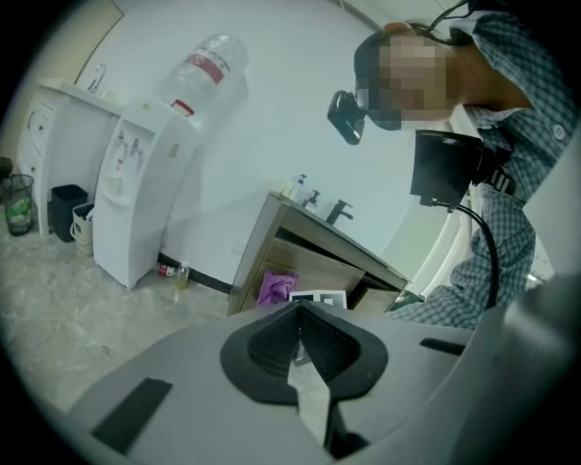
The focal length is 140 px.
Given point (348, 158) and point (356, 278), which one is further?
point (348, 158)

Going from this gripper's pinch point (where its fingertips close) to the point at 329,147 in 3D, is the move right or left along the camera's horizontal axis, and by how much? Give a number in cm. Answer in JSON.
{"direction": "right", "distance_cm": 20.8}

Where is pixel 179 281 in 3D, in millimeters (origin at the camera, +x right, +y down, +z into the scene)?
(-732, 319, 689)

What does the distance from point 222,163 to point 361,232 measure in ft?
3.433

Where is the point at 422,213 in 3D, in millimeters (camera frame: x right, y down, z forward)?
(1506, -211, 1264)

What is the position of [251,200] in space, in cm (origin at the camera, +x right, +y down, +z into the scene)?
(-24.9, -18.0, 74.8)

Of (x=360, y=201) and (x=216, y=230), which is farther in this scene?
(x=360, y=201)

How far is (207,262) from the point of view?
0.795 meters

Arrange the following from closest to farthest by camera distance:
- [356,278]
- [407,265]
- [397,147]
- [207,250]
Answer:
[356,278], [207,250], [397,147], [407,265]

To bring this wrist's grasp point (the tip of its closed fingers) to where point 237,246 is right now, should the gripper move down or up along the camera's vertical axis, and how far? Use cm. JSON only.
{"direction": "down", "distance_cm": 3.9}

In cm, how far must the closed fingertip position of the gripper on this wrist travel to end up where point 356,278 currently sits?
42.0

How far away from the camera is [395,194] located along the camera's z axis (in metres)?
0.989

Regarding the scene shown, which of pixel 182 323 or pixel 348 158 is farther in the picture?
pixel 348 158

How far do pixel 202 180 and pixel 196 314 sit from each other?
0.773 metres

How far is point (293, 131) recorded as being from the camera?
0.681 m

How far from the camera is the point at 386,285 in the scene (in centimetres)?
53.1

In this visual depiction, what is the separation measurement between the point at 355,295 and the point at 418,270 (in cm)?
196.5

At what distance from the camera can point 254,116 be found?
0.612 m

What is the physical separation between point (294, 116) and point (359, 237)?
947mm

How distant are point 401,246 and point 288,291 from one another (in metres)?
1.534

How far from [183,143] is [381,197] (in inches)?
51.25

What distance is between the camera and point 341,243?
377 millimetres

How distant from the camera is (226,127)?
598mm

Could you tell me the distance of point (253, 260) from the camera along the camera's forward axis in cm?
34.1

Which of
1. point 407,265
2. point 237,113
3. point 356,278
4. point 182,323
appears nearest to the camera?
point 356,278

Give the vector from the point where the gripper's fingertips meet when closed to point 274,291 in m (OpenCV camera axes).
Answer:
(-0.062, 0.105, 0.235)

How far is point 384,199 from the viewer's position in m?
0.969
